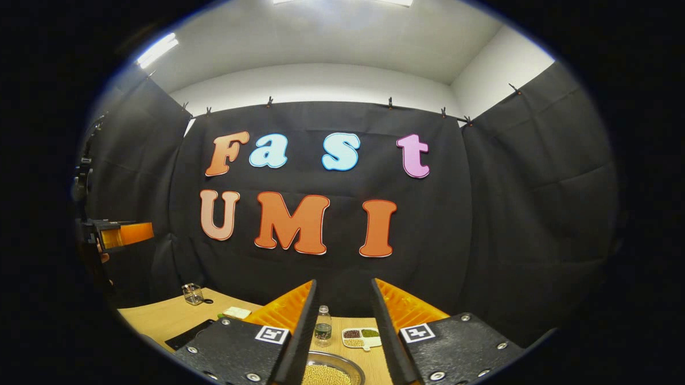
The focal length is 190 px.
Question: Which is the more distant of the surface at column 258, row 266 and the small bottle at column 321, row 325?
Answer: the surface at column 258, row 266

Question: Along the camera's depth axis, how much farther is the surface at column 267, row 115 than the surface at column 449, row 230 in cm?
Answer: 15.0 cm

Question: What's the straight distance from the small bottle at column 321, row 325 over to the surface at column 267, row 115 in cm?
Answer: 119.7 cm

Question: please estimate depth for the surface at column 249, row 142
Measure in cm.
Answer: 88.8 cm

Question: Which one's nearer, the surface at column 454, row 199 or the surface at column 284, row 94?
Answer: the surface at column 454, row 199

Question: Estimate the distance that separates the surface at column 454, row 199 and the surface at column 284, row 94. Measure in cm.
Answer: 175.3 cm

Question: Tell me the distance from the camera to the surface at column 233, row 227. Measure in cm.
Answer: 78.1 cm

